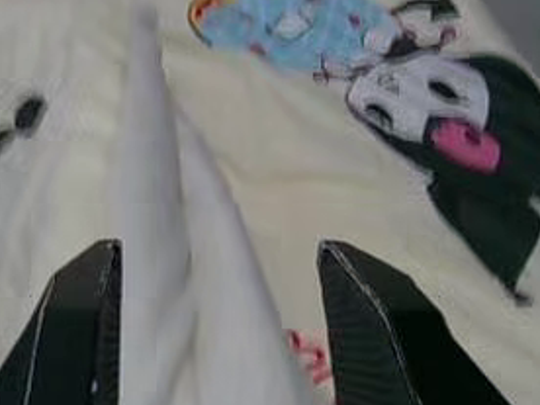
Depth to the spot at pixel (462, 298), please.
about 42.7 cm
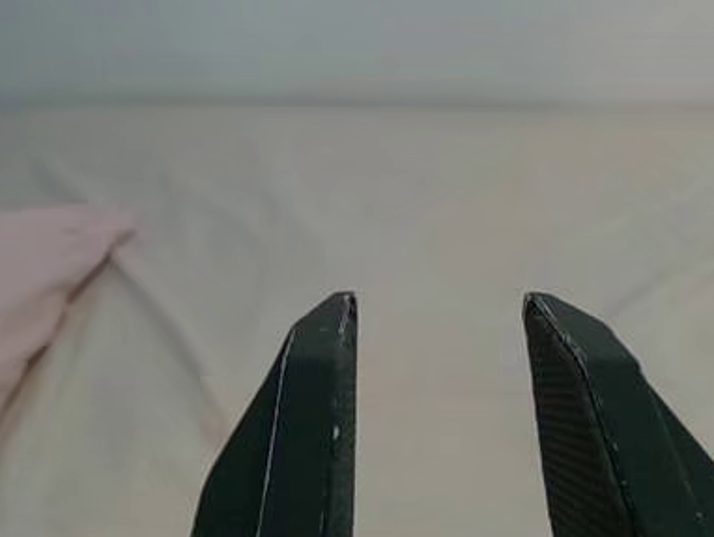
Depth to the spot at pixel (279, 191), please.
about 85.2 cm
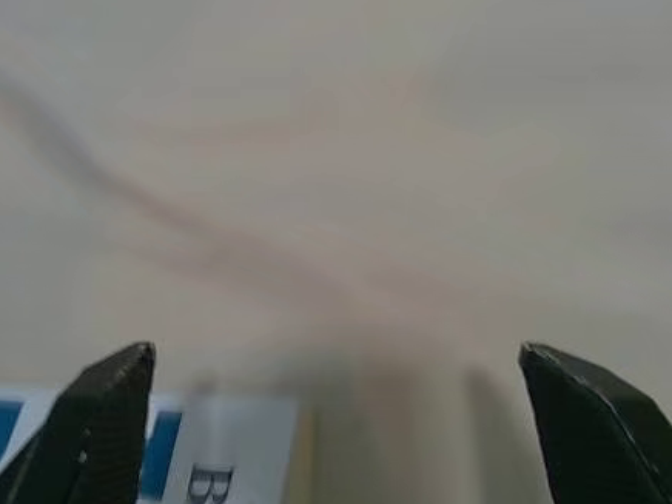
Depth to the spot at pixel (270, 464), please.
about 14.9 cm
